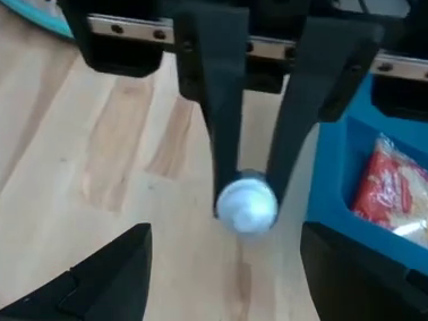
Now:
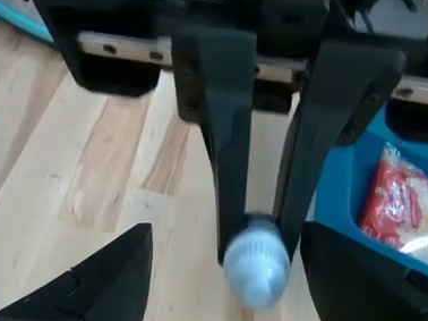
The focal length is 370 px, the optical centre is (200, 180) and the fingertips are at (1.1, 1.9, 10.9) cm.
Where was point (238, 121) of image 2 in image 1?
[231, 88]
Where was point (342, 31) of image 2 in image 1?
[327, 10]
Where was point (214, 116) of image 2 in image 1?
[210, 84]
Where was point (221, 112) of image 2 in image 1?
[217, 81]
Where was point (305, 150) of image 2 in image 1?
[291, 119]
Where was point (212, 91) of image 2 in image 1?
[209, 62]
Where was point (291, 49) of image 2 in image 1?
[281, 29]
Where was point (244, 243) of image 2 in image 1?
[236, 185]
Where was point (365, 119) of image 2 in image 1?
[348, 91]
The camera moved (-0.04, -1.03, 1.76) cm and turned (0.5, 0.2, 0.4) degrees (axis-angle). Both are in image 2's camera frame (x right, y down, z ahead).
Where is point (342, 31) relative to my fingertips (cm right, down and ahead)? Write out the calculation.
Match in image 1: (327, 10)
Lens distortion: small
With the camera's turn undone = (327, 10) rotated by (-0.5, -0.2, -0.4) degrees = (324, 13)
Parallax in x = 324 - 342 = -18 px
Pixels from centre = 324 - 200 = 124 px
Depth = (focal length · move right - pixels from centre · move ahead) / parallax = (370 · (-0.04) - 124 · 1.76) / (-18) = (-14.8 - 218.24) / (-18) = -233.04 / (-18) = 12.9 cm
Right of the camera = (x - centre x) · depth / focal length = (342 - 200) · 12.9 / 370 = 5.0 cm
Down from the camera = (y - centre y) · depth / focal length = (31 - 180) · 12.9 / 370 = -5.2 cm
Offset = (right, down, depth) - fingertips = (5.0, -5.2, 12.9) - (1.1, 1.9, 10.9) = (3.9, -7.1, 2.0) cm
Between the fingers? no
